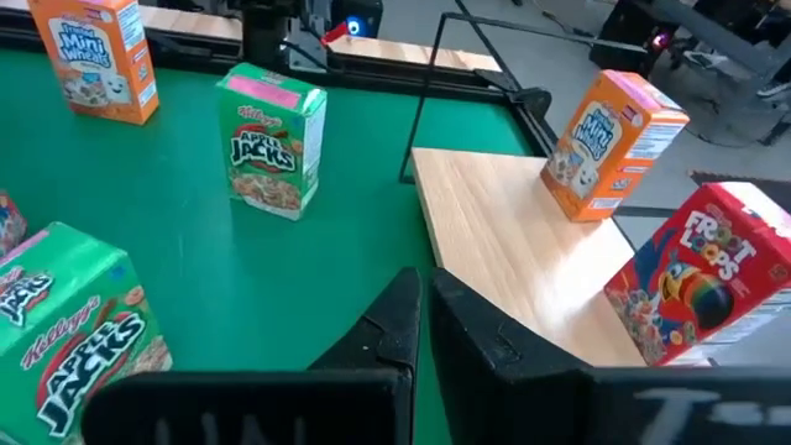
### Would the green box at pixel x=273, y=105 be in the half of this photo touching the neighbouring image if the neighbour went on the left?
yes

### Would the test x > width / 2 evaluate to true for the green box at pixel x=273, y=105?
no

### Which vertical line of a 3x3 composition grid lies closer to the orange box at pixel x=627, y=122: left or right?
right

